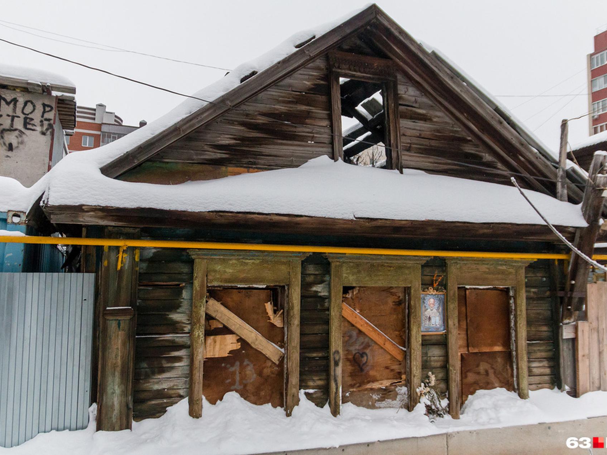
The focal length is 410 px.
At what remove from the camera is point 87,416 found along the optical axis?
4.51 m

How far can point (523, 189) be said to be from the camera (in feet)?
22.0

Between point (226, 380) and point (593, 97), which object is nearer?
point (226, 380)

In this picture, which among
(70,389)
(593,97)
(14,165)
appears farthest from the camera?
(593,97)

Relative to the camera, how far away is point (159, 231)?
16.2 feet

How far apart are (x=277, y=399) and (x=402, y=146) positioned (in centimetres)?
406

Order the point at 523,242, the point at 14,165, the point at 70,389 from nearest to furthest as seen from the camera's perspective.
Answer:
the point at 70,389, the point at 523,242, the point at 14,165

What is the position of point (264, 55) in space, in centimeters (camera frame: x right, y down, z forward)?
(-51, -227, 543)

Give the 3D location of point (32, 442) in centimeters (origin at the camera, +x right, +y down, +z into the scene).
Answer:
(-284, 226, 421)

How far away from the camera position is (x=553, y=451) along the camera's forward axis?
5866mm

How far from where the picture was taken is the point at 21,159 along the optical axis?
9.78 meters

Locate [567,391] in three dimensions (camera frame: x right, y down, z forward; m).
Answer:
(4.10, 2.55, 6.56)

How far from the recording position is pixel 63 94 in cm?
1002

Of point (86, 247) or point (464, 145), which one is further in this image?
point (464, 145)

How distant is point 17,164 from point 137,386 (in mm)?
7859

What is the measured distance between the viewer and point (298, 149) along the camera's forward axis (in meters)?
5.83

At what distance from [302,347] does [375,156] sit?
84.8 feet

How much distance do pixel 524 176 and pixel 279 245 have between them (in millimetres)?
4352

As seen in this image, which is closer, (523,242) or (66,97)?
(523,242)

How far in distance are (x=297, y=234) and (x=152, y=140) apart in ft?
7.04

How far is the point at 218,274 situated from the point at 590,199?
5.42 m

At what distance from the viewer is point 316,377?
17.9 ft

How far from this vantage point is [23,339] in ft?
14.3
